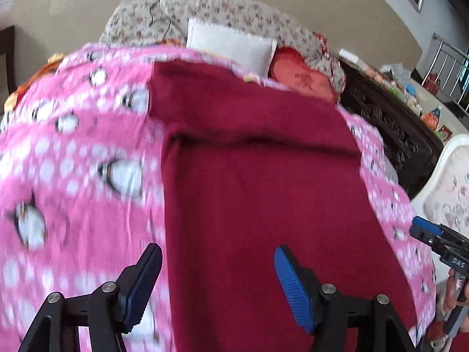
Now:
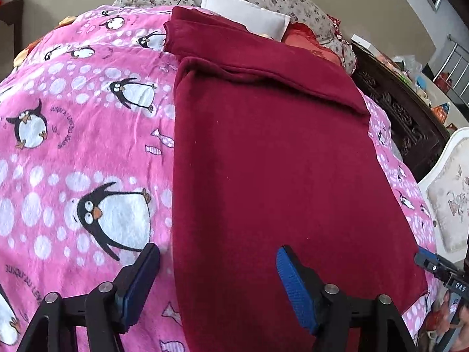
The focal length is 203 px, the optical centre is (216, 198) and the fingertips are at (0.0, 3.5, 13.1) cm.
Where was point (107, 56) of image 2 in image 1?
[92, 128]
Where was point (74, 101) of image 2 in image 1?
[65, 192]
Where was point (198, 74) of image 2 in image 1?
[184, 143]
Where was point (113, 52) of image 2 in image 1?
[97, 122]
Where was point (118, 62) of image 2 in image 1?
[103, 136]
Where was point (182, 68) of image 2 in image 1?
[167, 140]
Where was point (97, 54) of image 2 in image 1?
[81, 126]
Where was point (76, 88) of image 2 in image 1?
[65, 176]
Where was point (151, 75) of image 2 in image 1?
[138, 149]
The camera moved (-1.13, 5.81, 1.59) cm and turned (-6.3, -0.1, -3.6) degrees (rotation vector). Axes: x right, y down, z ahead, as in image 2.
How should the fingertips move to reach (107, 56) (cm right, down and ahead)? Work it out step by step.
Same point in image 1: (92, 128)
Lens distortion: too large to triangulate
Depth by eye ≈ 17.6 cm
Right of the camera ≈ -13.5 cm
Down from the camera ≈ -17.6 cm
Offset = (right, down, depth) - fingertips = (-13.5, -17.6, 17.6) - (0.0, 3.5, 13.1) = (-13.5, -21.1, 4.5) cm
Is that point where the fingertips would close? no
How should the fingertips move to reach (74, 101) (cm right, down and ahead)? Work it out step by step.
Same point in image 1: (65, 192)
Lens distortion: too large to triangulate
Depth by eye ≈ 13.9 cm
Right of the camera ≈ -13.4 cm
Down from the camera ≈ -9.1 cm
Offset = (right, down, depth) - fingertips = (-13.4, -9.1, 13.9) - (0.0, 3.5, 13.1) = (-13.4, -12.6, 0.8) cm
Is that point where the fingertips would close? no
